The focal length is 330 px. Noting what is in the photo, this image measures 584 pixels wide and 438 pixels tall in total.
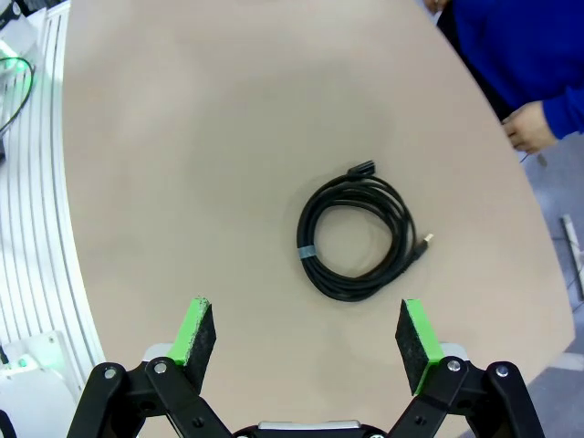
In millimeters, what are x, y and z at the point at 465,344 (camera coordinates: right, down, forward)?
(204, 139, 336)

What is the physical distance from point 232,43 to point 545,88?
0.545m

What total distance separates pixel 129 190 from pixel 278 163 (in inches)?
6.85

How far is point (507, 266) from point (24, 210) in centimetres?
78.5

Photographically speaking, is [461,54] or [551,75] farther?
[461,54]

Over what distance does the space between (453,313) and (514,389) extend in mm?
296

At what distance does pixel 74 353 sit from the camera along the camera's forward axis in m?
0.418

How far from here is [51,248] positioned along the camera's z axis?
1.481 feet

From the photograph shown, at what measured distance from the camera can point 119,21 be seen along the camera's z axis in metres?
0.394

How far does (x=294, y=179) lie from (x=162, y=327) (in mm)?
213

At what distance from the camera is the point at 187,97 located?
371mm

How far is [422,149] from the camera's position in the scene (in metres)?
0.385

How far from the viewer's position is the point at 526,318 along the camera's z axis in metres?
0.349

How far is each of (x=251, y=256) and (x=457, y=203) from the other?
257 millimetres

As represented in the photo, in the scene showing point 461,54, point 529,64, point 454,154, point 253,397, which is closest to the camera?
point 253,397

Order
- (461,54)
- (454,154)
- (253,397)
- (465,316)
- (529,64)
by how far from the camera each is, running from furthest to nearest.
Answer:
(461,54)
(529,64)
(454,154)
(465,316)
(253,397)

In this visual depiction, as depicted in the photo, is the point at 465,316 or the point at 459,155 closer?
the point at 465,316

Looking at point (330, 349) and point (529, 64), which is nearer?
point (330, 349)

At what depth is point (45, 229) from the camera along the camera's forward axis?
45.7 centimetres

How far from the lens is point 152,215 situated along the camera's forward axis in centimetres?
33.6

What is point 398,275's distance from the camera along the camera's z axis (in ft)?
1.114

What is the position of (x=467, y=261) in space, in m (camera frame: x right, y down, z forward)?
(0.210, 0.041, 0.358)

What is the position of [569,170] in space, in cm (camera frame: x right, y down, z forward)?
(171.8, -35.7, 150.0)
